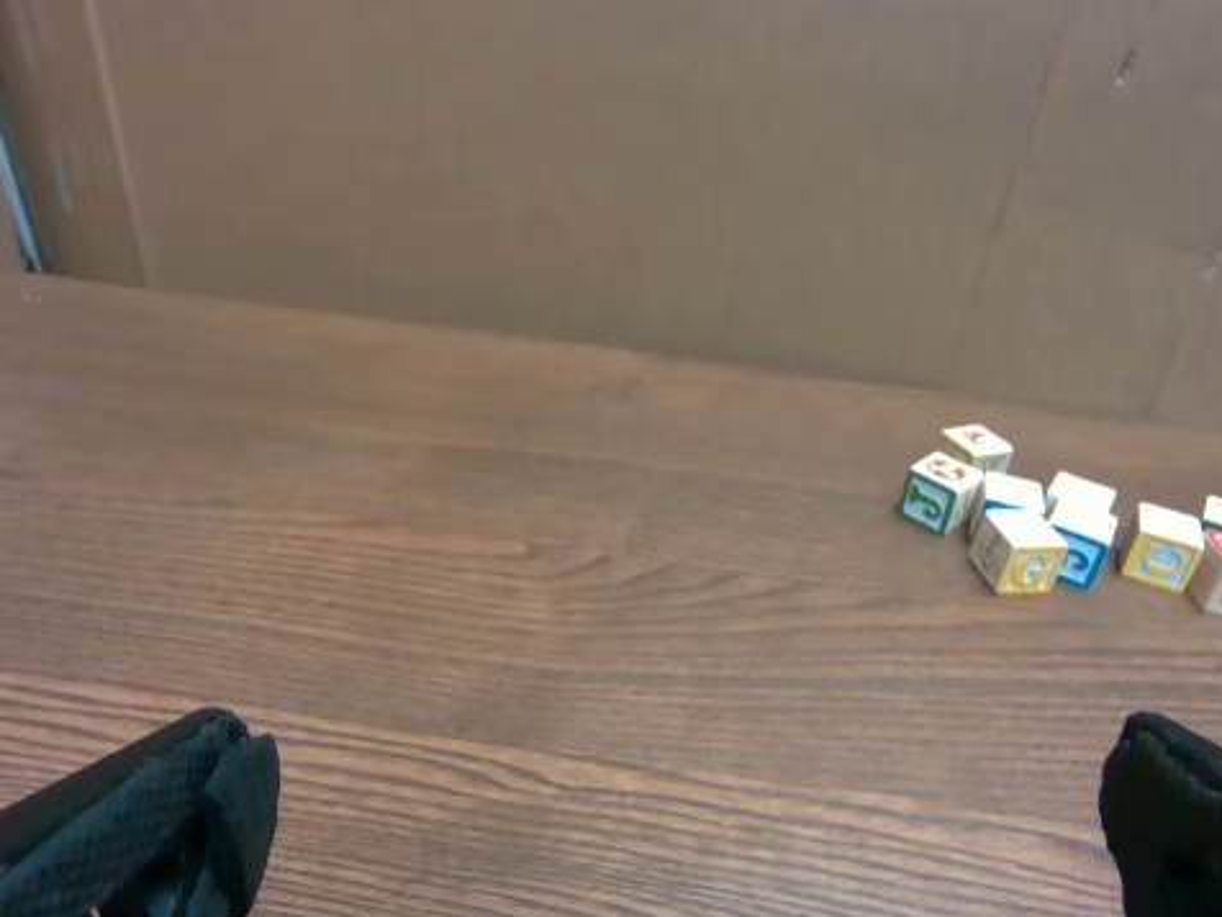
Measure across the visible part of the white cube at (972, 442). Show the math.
Actual size ≈ 4.0 cm
Endpoints: (943, 431), (1010, 458)
Size in pixels = √((1010 − 943)² + (458 − 431)²) = 72 px
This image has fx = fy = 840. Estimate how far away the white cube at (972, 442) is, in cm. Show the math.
Depth = focal length × actual size ÷ size in pixels = 840 × 4.0 ÷ 72 = 46.7 cm
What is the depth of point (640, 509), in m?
0.44
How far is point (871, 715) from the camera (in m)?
0.33
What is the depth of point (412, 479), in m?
0.45
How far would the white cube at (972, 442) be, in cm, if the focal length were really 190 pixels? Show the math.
Depth = focal length × actual size ÷ size in pixels = 190 × 4.0 ÷ 72 = 10.6 cm
